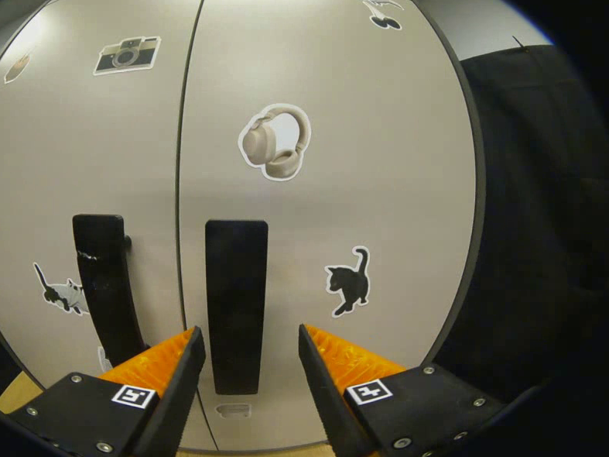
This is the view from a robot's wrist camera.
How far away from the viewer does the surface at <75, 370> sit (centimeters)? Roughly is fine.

About 13 cm from the camera.

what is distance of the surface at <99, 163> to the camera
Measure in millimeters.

It's about 119 mm away.

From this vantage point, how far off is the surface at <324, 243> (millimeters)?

Depth: 176 mm.

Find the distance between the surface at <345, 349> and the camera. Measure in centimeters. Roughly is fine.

Somewhere near 12 cm.

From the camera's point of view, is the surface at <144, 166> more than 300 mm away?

no

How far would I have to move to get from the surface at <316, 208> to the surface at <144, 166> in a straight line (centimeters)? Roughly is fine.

Roughly 12 cm.

